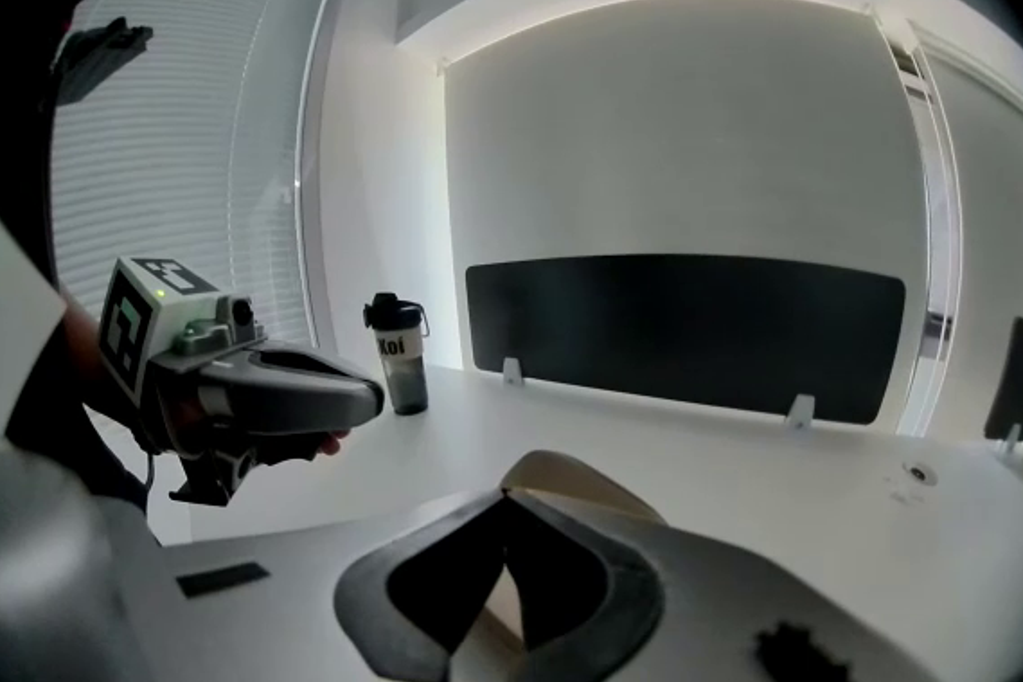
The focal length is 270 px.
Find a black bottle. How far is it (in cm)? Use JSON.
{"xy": [398, 353], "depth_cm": 40.7}
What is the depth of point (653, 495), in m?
0.257
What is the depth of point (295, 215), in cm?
45.5
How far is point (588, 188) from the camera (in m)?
0.540
